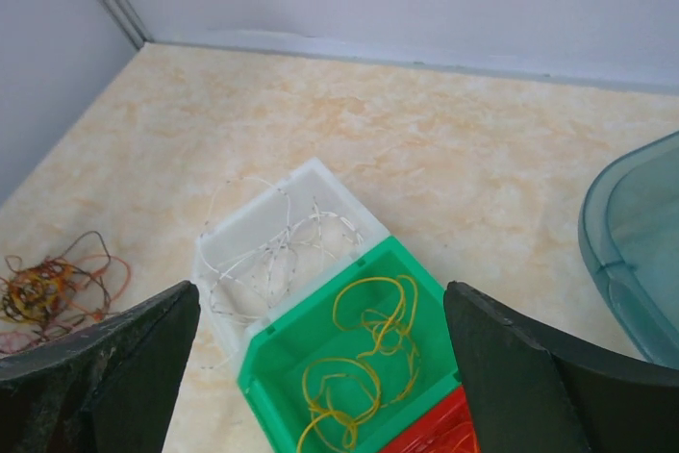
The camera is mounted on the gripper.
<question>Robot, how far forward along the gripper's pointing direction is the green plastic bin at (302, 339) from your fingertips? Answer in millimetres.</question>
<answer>Approx. 77 mm.</answer>
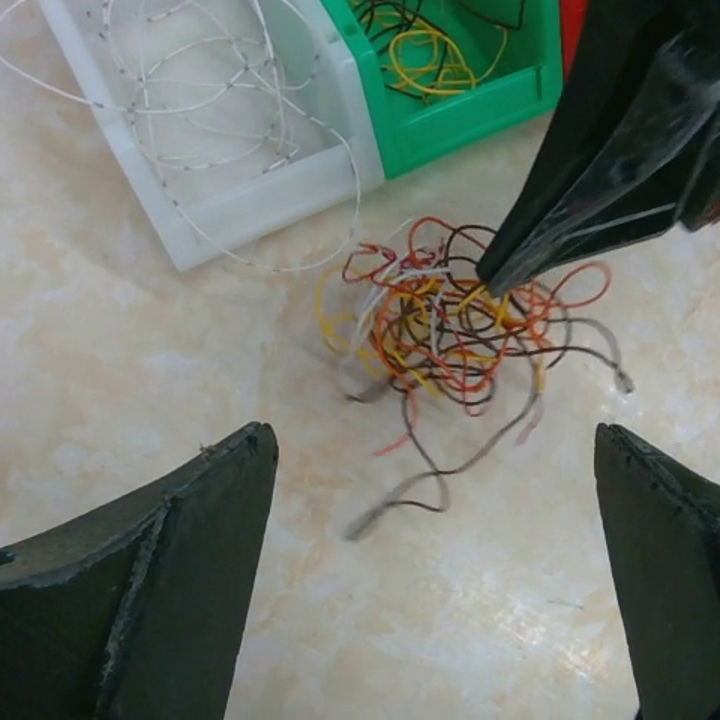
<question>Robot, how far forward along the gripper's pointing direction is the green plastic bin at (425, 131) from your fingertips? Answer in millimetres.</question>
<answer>Approx. 241 mm.</answer>
